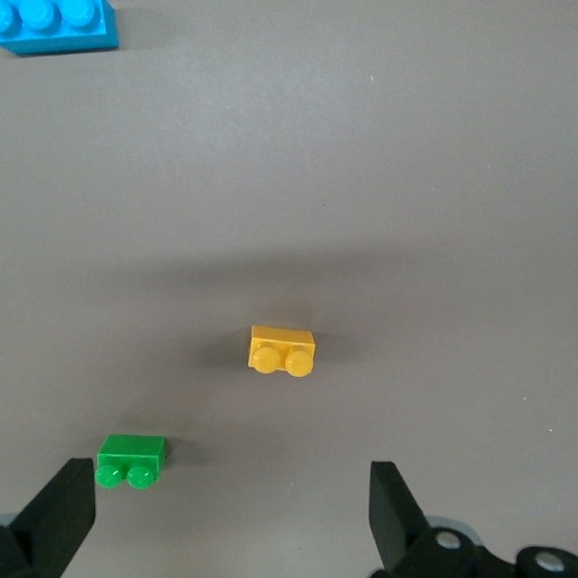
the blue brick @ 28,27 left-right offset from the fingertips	Left by 18.0 centimetres.
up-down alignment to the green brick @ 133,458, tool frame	Down by 13.3 centimetres.
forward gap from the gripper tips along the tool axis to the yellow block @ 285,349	28.7 centimetres.
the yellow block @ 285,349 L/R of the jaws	Right.
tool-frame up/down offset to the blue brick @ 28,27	Up by 25.8 centimetres.
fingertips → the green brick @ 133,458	35.2 centimetres.
